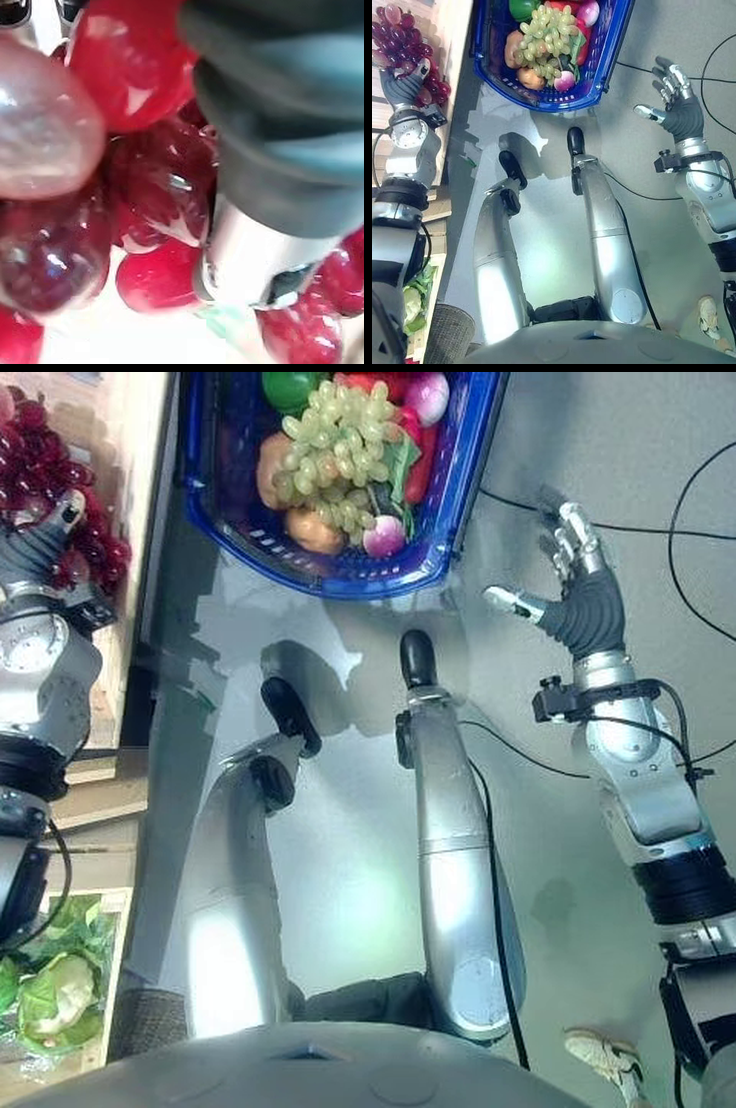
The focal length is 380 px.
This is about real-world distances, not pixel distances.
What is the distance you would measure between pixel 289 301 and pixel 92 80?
6.2cm

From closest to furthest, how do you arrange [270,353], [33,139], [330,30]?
[330,30] < [33,139] < [270,353]

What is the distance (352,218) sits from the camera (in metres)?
0.067

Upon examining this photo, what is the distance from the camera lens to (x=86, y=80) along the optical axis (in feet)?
0.239

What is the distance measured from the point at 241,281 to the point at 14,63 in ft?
0.198

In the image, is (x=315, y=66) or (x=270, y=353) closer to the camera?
(x=315, y=66)

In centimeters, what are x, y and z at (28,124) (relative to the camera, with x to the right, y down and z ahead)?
(-2.8, -1.1, 6.7)

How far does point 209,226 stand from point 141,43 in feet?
0.123

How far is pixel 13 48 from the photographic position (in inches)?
2.63

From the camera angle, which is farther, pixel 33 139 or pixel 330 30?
pixel 33 139

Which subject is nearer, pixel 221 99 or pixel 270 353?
pixel 221 99

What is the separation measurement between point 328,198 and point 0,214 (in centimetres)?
6.2

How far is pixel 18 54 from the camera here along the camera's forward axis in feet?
0.219

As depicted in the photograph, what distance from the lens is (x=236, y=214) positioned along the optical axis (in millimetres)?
68

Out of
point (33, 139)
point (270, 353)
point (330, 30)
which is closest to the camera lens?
point (330, 30)

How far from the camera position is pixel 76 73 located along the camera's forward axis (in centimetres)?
7.3

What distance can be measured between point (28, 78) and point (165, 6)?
0.028m

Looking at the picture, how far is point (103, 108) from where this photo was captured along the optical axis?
74mm

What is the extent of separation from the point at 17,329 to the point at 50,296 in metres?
0.014

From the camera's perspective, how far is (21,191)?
0.071 metres

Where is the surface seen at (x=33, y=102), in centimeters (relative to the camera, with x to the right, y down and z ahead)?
(-2.7, -1.5, 6.7)

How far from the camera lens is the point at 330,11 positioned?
46 millimetres

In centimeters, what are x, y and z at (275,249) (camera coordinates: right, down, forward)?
(1.6, 1.2, 7.1)
